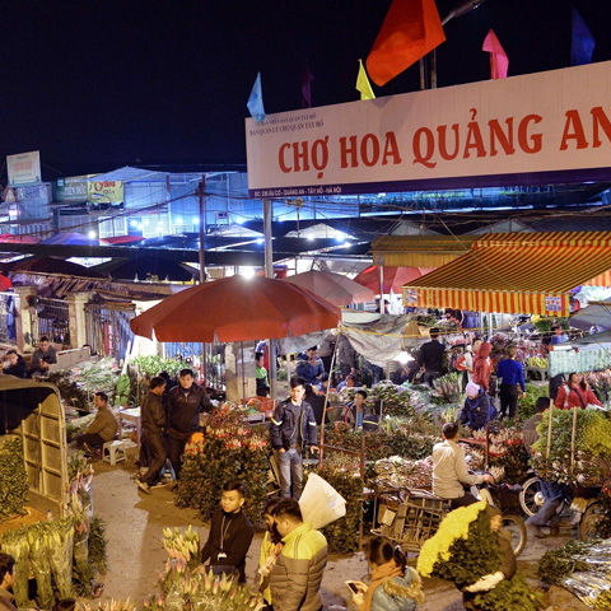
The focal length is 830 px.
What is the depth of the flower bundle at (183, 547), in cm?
618.8
